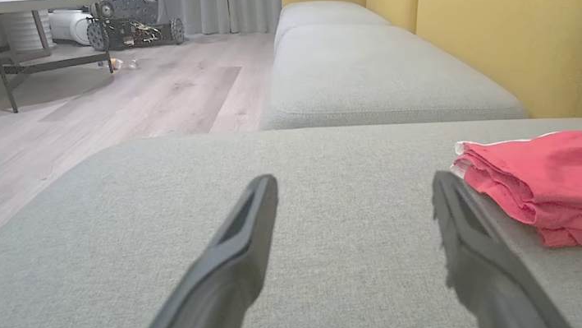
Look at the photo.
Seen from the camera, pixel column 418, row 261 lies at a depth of 31.5 centimeters.
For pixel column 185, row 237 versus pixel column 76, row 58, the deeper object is pixel column 76, row 58.
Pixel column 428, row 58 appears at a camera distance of 104.3 centimeters.
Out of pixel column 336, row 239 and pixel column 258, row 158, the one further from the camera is pixel column 258, row 158.
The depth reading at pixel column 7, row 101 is 206.1 centimeters.
